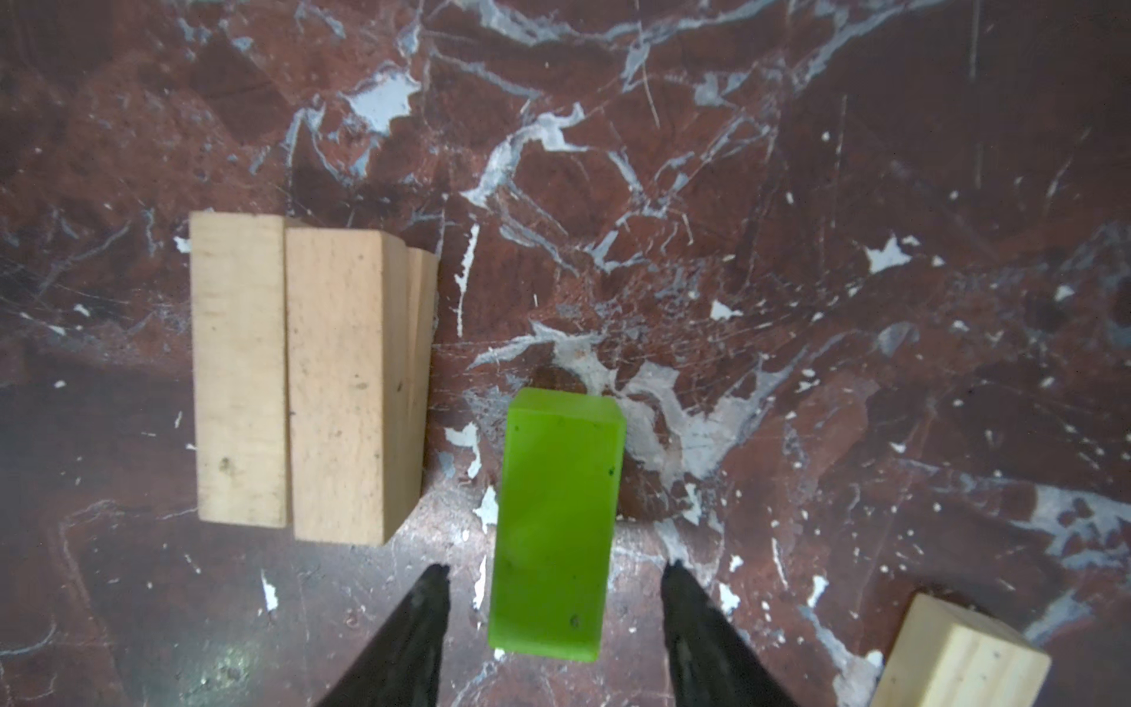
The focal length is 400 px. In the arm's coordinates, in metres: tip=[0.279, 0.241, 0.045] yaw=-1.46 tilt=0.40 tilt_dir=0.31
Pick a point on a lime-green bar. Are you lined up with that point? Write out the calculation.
Lime-green bar: pixel (557, 526)
Where the gripper would land: (548, 565)
Offset right in the image ≈ 0.002 m
Offset up in the image ≈ 0.010 m
Image right, in the arm's axes = (cos(yaw), sin(yaw)) = (cos(-1.46), sin(-1.46)) = (0.111, -0.994)
Image up, in the arm's axes = (-sin(yaw), cos(yaw)) = (0.994, 0.111)
Move = offset right × image right + offset up × image up = 0.002 × (0.111, -0.994) + 0.010 × (0.994, 0.111) = (0.010, -0.001) m
Target = tip + move = (0.279, 0.241) + (0.010, -0.001) = (0.289, 0.240) m
Length of the move = √(0.010² + (-0.001)²) = 0.010 m
Lined up (within 0.02 m)? 0.010 < 0.02, so yes
